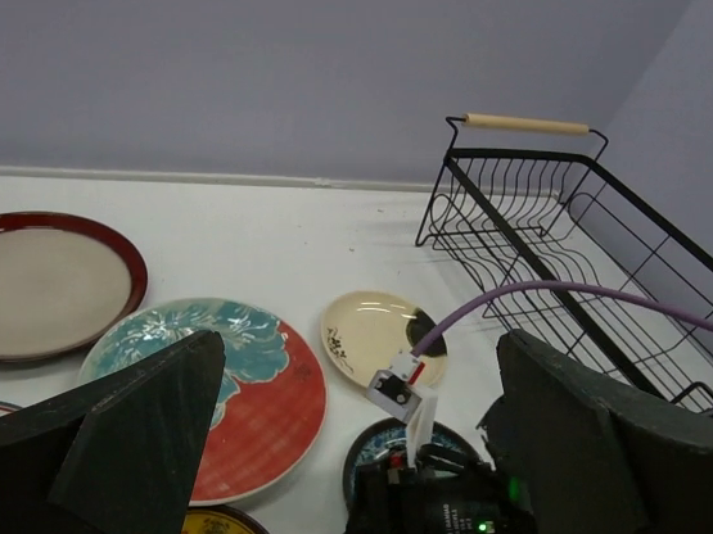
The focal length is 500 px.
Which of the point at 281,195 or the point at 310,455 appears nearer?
the point at 310,455

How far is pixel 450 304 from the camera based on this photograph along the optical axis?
666 mm

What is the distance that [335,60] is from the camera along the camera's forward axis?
688 mm

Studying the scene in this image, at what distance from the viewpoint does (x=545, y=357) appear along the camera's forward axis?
114 millimetres

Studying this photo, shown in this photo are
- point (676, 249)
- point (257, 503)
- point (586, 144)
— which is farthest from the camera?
point (586, 144)

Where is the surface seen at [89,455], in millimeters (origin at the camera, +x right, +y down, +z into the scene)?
(-44, 31, 83)

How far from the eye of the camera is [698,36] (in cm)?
79.0

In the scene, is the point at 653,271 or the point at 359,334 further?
the point at 653,271

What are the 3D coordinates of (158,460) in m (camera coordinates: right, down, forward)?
(-0.042, 0.042, 0.108)

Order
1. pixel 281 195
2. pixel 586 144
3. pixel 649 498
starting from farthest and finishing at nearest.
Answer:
pixel 586 144 → pixel 281 195 → pixel 649 498

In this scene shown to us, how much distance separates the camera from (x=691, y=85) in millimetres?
802

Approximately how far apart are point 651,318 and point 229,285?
2.148ft

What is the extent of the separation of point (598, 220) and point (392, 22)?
567mm

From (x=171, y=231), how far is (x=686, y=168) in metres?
0.808

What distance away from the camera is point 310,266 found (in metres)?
0.646

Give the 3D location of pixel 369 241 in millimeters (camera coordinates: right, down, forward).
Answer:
(19, -35, 718)

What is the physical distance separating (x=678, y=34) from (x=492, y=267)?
515 millimetres

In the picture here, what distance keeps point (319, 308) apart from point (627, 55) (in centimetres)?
69.9

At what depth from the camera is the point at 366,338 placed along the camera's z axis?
58.0cm

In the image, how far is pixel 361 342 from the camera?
0.573 m

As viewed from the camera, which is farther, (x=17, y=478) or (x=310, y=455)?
(x=310, y=455)

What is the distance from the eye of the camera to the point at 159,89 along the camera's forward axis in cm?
63.9

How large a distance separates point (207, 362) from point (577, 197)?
1.005 meters
